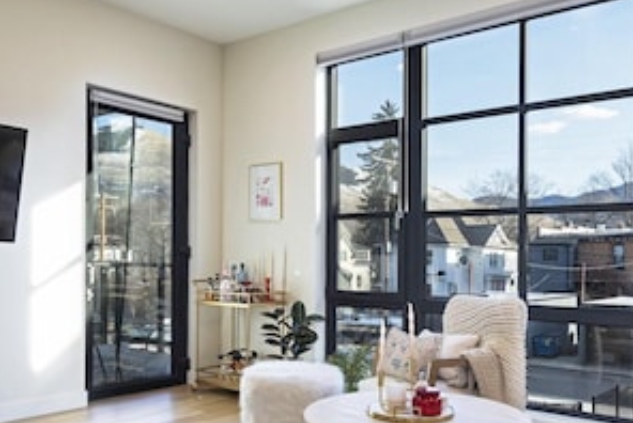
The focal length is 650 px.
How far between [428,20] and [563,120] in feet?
3.86

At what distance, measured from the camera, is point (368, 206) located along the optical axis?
493 cm

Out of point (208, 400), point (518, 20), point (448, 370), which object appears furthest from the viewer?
point (208, 400)

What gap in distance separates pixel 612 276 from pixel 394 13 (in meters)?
2.34

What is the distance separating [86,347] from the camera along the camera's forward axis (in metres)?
4.82

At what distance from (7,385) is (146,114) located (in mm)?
2324

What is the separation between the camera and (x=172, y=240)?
5.54 meters

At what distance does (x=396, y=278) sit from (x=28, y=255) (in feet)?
8.37

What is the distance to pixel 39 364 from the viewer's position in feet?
14.6

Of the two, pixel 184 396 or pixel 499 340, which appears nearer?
pixel 499 340

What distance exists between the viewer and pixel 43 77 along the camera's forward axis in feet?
15.1

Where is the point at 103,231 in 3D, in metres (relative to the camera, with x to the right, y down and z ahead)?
(-1.62, 0.17, 5.02)

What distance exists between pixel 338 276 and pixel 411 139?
3.95 ft

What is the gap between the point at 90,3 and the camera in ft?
16.1

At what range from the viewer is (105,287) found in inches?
198

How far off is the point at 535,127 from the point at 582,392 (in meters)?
1.66

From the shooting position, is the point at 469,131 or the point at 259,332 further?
the point at 259,332

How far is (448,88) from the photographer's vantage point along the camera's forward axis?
4537 mm

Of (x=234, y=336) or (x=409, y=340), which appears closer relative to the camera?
(x=409, y=340)

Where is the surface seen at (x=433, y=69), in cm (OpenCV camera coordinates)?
(83, -99, 463)

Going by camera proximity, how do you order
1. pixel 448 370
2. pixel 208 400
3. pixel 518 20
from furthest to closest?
1. pixel 208 400
2. pixel 518 20
3. pixel 448 370

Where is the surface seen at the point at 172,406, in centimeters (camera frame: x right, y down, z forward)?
(-106, 145, 470)

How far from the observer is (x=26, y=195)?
445 centimetres
